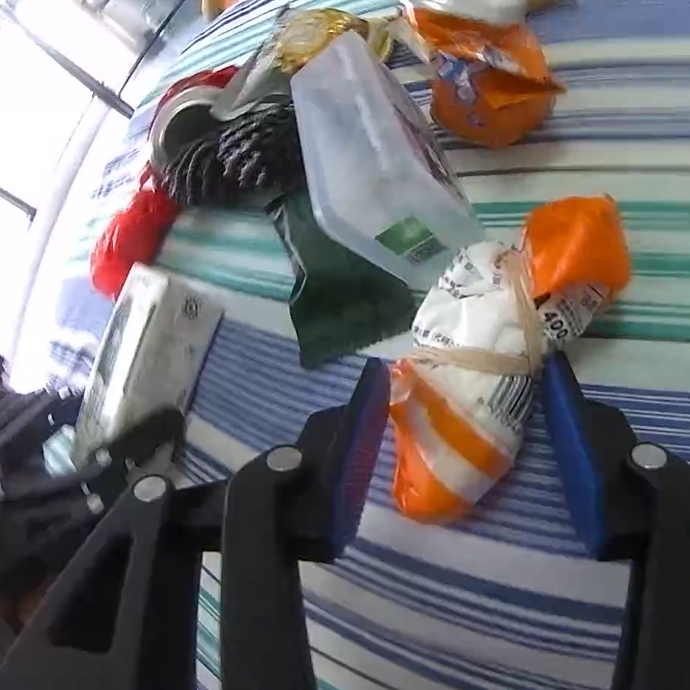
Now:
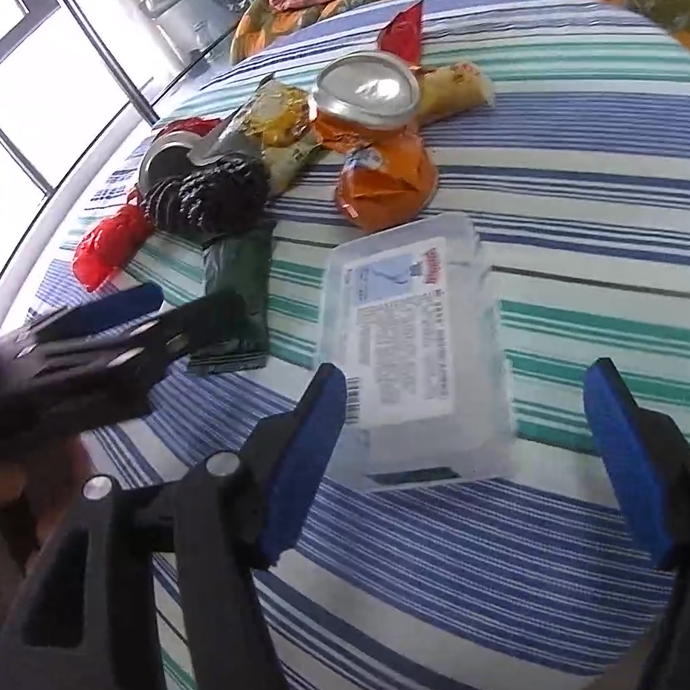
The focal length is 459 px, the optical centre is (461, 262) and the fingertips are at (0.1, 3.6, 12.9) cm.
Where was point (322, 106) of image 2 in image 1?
[424, 6]
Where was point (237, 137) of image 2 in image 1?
[270, 76]
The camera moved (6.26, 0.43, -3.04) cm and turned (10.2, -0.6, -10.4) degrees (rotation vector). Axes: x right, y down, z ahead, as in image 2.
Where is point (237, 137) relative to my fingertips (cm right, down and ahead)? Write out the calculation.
In image 1: (270, 76)
Lens distortion: too large to triangulate
Depth ≈ 27.0 cm
Right of the camera ≈ -14.8 cm
Down from the camera ≈ -8.3 cm
From the fingertips = (right, down, depth) − fingertips = (-14.8, -8.3, 27.0) − (0.1, 3.6, 12.9) = (-14.9, -11.9, 14.1) cm
Is that point where the fingertips would close? no
